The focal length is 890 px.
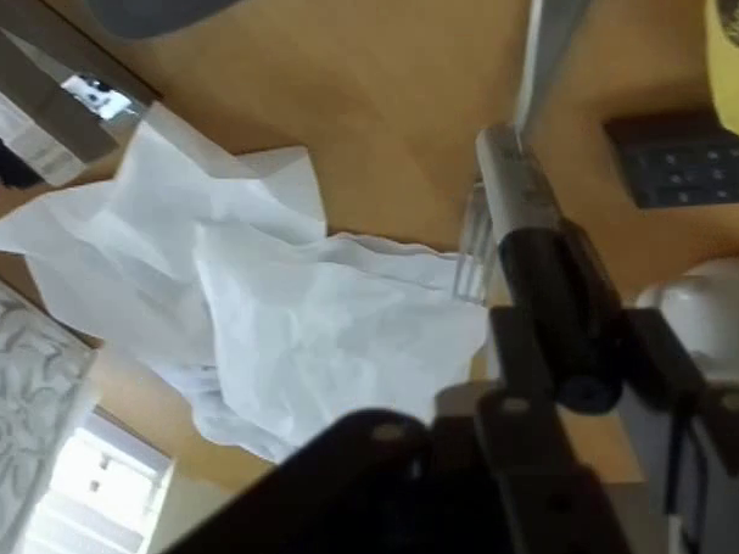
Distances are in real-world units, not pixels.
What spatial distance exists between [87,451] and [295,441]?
23.8 cm

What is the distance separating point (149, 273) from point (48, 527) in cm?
31.5

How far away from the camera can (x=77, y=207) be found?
1.557 feet

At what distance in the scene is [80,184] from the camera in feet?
1.546

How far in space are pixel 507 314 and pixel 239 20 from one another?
9.82 inches

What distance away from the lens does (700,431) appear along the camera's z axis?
12.2 cm

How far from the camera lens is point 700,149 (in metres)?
0.347

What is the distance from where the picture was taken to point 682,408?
0.130m

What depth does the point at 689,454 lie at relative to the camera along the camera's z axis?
0.417 ft

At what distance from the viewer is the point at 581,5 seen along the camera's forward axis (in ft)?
1.055

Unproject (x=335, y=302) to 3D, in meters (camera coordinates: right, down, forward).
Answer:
(-0.018, 0.014, 0.502)

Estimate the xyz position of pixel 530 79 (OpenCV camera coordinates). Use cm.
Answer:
(6.4, -7.9, 35.2)

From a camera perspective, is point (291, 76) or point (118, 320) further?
point (118, 320)

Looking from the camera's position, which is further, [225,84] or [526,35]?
[225,84]

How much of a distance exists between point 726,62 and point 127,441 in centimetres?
62.5

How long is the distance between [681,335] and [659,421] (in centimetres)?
28.1

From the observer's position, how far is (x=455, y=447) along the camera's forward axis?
12.5 centimetres

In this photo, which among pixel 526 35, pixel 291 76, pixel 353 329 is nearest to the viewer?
pixel 526 35

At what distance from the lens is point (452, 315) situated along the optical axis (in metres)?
0.508

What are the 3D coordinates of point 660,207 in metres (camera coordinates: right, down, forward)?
(0.127, -0.030, 0.381)

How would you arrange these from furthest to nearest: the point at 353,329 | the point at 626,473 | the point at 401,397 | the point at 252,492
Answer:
the point at 626,473 > the point at 401,397 > the point at 353,329 > the point at 252,492

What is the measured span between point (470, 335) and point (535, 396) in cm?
39.6

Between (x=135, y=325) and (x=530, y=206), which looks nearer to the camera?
(x=530, y=206)
